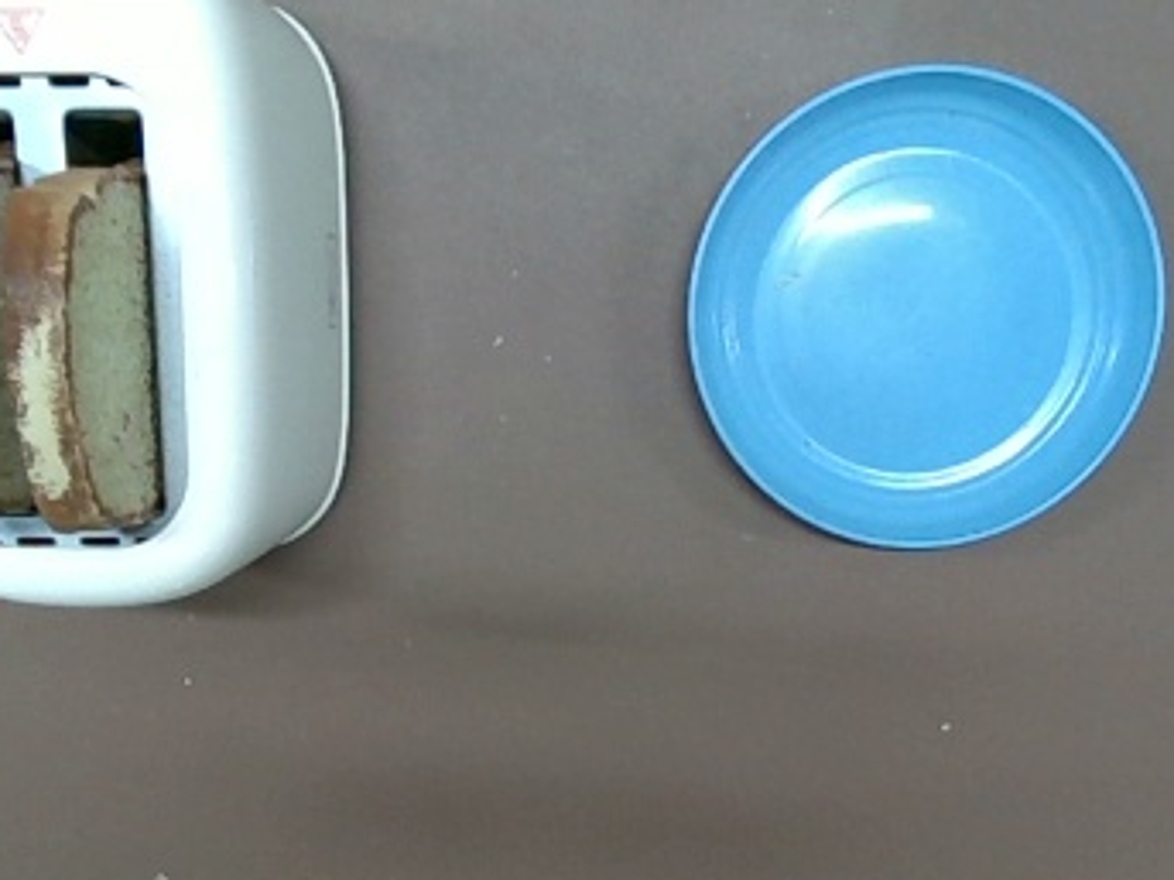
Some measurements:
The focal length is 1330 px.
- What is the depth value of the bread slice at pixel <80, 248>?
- 0.372 m, roughly.
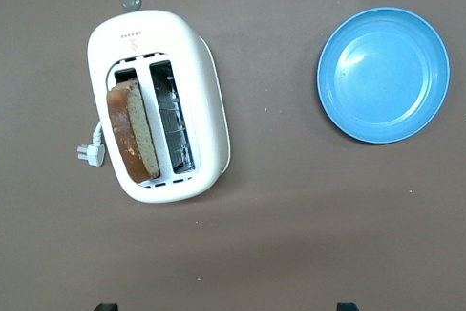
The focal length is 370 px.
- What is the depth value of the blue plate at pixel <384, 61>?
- 0.563 m, roughly.
